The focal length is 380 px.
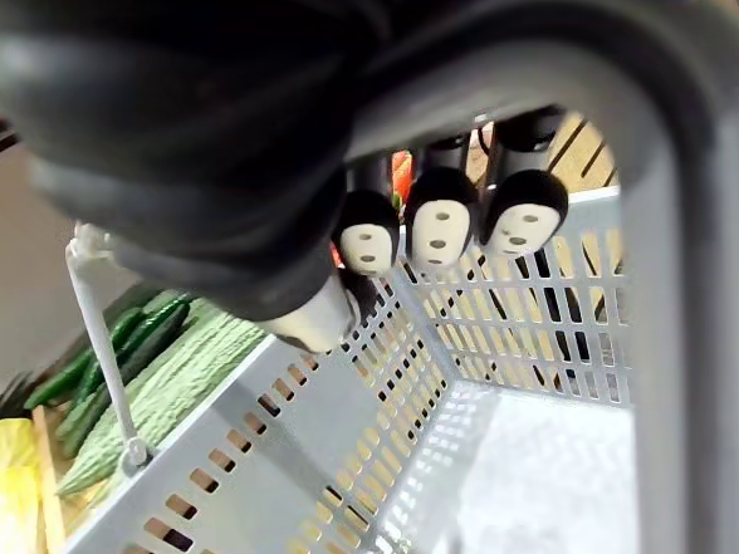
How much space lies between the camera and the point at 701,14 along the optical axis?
41 mm

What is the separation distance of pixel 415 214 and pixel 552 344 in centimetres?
22.0

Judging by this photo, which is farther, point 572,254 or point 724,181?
point 572,254

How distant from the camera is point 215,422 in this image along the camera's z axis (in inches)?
8.28

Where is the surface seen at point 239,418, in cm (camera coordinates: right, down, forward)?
(-7.6, 8.3, 22.0)

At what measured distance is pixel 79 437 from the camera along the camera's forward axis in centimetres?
47.5

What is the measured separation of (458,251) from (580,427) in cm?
25.0

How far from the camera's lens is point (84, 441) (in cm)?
47.4

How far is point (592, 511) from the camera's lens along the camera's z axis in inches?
10.07

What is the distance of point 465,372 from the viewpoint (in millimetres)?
358

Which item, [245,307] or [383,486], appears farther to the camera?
[383,486]

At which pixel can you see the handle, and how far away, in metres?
[673,293], 0.048 metres

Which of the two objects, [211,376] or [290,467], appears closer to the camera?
[290,467]

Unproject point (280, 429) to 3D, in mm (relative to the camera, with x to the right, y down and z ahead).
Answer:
(-56, 97, 240)

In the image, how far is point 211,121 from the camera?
4.8 centimetres

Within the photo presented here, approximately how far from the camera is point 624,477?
0.261m

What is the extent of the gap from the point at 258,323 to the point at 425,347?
28.5 cm

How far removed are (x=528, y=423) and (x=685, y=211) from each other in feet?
0.996
